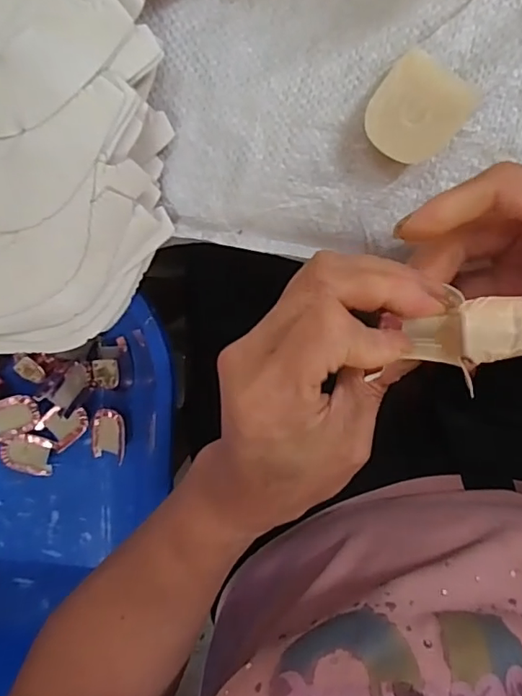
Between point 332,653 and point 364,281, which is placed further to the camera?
point 332,653

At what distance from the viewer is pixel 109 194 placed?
0.252 meters

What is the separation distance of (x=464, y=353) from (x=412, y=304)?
25 millimetres

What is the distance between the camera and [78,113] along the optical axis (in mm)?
237

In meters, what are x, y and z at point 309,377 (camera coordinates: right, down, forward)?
(0.016, 0.010, 0.175)

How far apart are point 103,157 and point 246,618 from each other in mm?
263

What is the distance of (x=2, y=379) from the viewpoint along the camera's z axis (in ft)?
1.874

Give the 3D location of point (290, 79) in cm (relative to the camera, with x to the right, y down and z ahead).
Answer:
(1.5, -12.9, 25.6)

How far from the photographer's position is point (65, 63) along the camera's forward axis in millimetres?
232

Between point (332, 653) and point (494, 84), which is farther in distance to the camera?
point (494, 84)

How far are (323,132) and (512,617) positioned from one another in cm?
23.4

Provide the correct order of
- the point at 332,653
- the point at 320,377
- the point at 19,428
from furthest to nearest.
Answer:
the point at 19,428 → the point at 332,653 → the point at 320,377

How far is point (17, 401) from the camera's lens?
55.7 centimetres

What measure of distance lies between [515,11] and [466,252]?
12.3cm

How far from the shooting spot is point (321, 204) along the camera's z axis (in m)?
0.262

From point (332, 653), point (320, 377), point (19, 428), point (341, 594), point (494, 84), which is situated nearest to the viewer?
point (320, 377)

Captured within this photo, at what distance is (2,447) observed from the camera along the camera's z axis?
0.567m

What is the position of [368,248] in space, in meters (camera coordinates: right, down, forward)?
(0.055, -0.050, 0.268)

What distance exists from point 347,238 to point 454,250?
0.062 meters

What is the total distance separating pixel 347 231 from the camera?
10.39 inches

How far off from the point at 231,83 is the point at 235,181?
0.150 feet

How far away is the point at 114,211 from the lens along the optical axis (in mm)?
257
